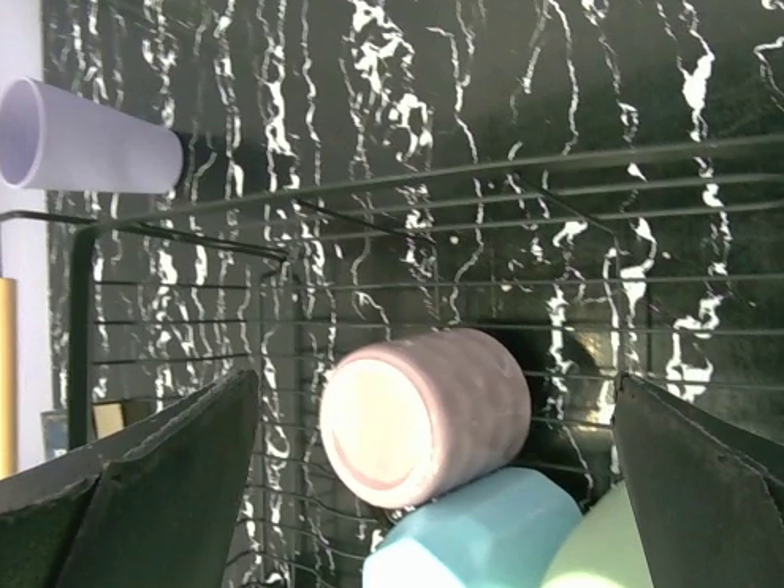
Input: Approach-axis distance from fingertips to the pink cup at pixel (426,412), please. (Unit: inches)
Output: 2.7 inches
